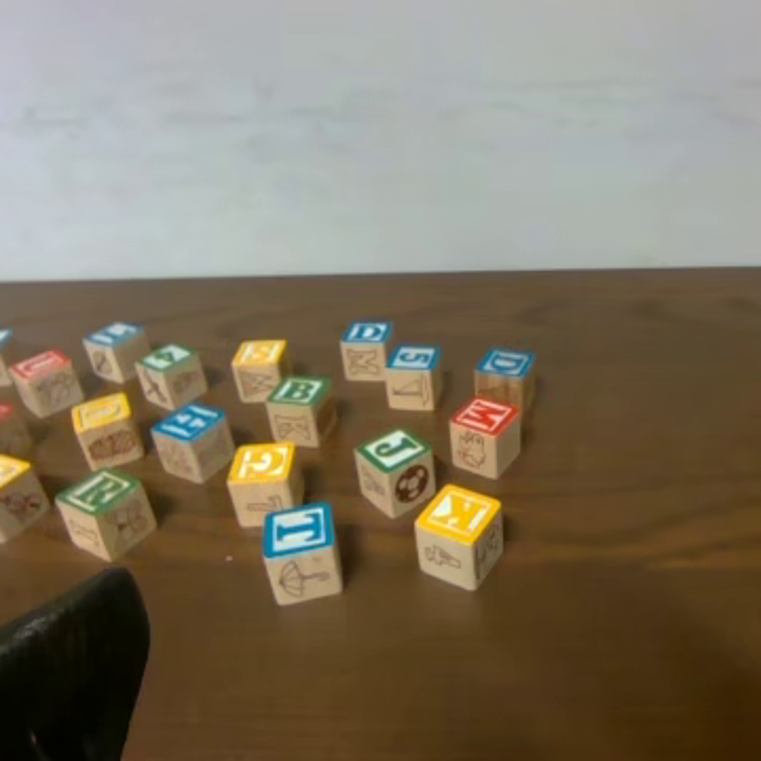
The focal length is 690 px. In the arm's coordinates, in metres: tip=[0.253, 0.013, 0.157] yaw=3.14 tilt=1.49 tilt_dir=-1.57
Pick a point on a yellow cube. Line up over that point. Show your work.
Yellow cube: pixel (457, 535)
Going straight down, the gripper lands: below the picture
Offset right in the picture ~ -0.017 m
Offset up in the picture ~ 0.160 m
Picture right, in the arm's axes = (cos(yaw), sin(yaw)) = (cos(3.14), sin(3.14)) = (-1.000, 0.002)
Picture up, in the arm's axes = (-sin(yaw), cos(yaw)) = (-0.002, -1.000)
Move = offset right * picture right + offset up * picture up = -0.017 * (-1.000, 0.002) + 0.160 * (-0.002, -1.000) = (0.017, -0.160) m
Target = tip + move = (0.253, 0.013) + (0.017, -0.160) = (0.270, -0.147) m
Length of the move = sqrt(0.017**2 + (-0.160)**2) = 0.161 m
Already lined up (within 0.02 m)? 0.161 >= 0.02, so no
